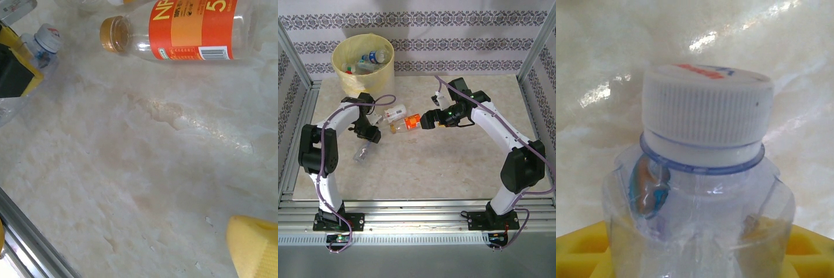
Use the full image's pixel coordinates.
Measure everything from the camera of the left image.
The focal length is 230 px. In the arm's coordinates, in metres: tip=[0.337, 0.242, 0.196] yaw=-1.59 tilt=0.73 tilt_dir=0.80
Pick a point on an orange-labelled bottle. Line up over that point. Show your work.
Orange-labelled bottle: at (189, 26)
Where the gripper would land: (205, 176)
Offset right in the picture ≈ 0.000 m
Offset up in the picture ≈ 0.138 m
Picture right, in the arm's axes = (cos(yaw), sin(yaw)) = (cos(-1.59), sin(-1.59)) = (-0.019, -1.000)
Picture up, in the arm's axes = (-sin(yaw), cos(yaw)) = (1.000, -0.019)
Move = offset right * picture right + offset up * picture up = 0.000 * (-0.019, -1.000) + 0.138 * (1.000, -0.019) = (0.138, -0.003) m
Target = tip + move = (0.337, 0.242) + (0.138, -0.003) = (0.475, 0.239) m
Length of the move = sqrt(0.138^2 + (-0.003)^2) = 0.138 m
Already lined up (within 0.02 m)? 0.138 >= 0.02, so no
